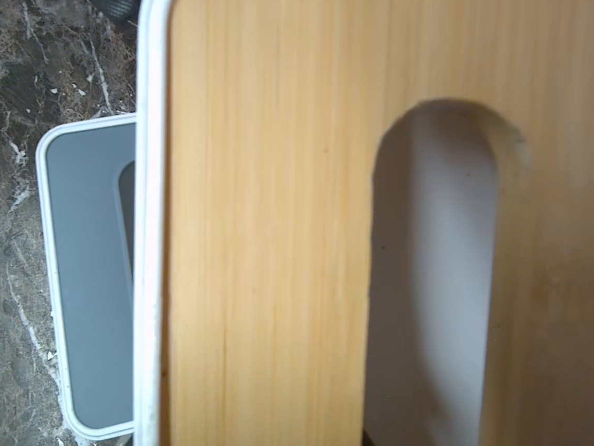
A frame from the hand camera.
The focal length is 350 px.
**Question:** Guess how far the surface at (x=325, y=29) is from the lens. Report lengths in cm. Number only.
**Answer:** 7.2

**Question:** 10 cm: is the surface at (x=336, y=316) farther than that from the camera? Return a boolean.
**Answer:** False

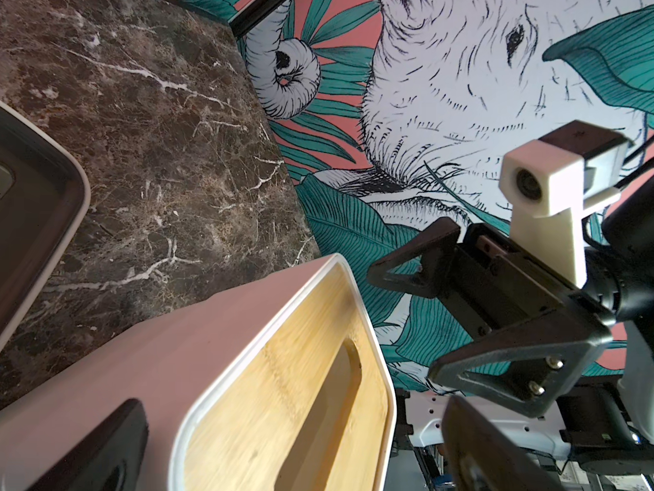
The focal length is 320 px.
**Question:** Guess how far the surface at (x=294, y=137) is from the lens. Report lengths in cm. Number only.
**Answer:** 78.1

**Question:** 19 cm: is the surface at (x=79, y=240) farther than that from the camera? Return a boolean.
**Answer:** True

